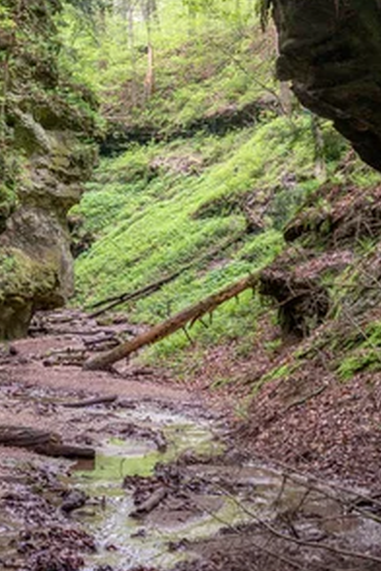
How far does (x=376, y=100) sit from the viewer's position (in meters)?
9.21

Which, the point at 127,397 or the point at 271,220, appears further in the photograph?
the point at 271,220

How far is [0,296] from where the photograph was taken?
2103cm

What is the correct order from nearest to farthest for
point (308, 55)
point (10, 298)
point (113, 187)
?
point (308, 55)
point (10, 298)
point (113, 187)

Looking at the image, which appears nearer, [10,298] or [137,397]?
[137,397]

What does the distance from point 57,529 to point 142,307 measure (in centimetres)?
1767

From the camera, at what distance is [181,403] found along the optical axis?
1564 centimetres

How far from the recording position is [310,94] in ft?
30.7

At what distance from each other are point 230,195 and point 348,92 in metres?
19.2

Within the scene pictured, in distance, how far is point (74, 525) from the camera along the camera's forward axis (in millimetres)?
7971

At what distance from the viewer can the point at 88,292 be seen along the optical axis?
29.9 m

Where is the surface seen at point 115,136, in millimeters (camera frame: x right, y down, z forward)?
(-3691, -7348, 40266)

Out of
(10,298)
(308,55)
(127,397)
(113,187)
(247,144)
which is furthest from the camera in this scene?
(113,187)

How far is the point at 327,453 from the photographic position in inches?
393

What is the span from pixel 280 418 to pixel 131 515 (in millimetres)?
3938

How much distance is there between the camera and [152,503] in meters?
8.70

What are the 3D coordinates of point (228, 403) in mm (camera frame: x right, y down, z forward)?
(657, 2051, 15062)

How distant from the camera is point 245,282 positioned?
18366 millimetres

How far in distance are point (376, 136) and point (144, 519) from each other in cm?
515

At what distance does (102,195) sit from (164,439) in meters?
26.3

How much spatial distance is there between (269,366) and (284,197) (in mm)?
8118

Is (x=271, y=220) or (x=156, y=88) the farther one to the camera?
(x=156, y=88)

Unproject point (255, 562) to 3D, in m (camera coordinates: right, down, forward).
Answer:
(0.51, 2.20, 6.99)
